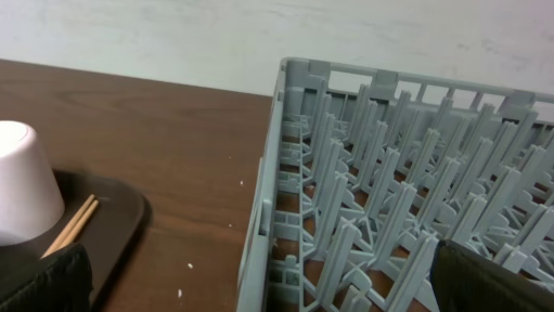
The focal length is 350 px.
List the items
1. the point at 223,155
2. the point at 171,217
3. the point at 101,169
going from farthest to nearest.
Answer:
1. the point at 223,155
2. the point at 101,169
3. the point at 171,217

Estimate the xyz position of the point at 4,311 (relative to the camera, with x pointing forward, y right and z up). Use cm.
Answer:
(6.2, -5.0, -2.9)

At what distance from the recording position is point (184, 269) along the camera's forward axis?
289 millimetres

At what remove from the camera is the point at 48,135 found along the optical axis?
0.418m

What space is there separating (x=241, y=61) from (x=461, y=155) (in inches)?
14.16

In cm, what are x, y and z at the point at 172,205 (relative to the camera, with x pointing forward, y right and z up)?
(35.0, -10.5, -5.0)

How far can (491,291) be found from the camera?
0.077 metres

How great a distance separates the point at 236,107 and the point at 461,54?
1.190ft

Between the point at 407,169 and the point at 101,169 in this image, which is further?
the point at 407,169

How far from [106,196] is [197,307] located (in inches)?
5.95

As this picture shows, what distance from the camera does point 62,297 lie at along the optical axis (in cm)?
8.1

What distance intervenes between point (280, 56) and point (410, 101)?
8.41 inches

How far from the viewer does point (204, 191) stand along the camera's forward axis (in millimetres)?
377

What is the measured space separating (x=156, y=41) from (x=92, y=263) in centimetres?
40.8

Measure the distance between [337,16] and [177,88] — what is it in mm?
287

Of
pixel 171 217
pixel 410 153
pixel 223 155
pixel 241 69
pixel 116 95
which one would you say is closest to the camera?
pixel 171 217

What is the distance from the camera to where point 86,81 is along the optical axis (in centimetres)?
56.2

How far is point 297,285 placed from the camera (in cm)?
27.9

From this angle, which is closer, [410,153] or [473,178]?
[473,178]

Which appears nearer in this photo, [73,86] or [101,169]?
[101,169]

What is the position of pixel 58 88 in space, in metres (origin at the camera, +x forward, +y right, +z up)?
(0.529, -0.348, 0.107)

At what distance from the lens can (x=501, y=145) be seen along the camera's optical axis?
0.464 metres

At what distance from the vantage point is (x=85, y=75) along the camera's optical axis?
0.582 m
